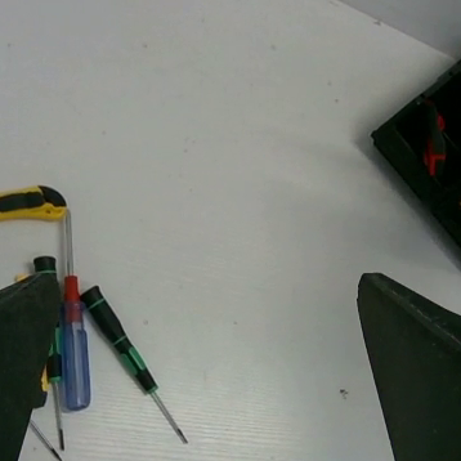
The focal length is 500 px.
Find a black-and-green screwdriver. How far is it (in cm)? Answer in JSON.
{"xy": [104, 318], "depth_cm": 40.0}
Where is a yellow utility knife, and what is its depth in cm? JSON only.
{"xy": [34, 202], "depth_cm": 41.1}
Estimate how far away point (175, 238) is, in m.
0.47
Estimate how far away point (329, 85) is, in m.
0.66
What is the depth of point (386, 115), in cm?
69.1
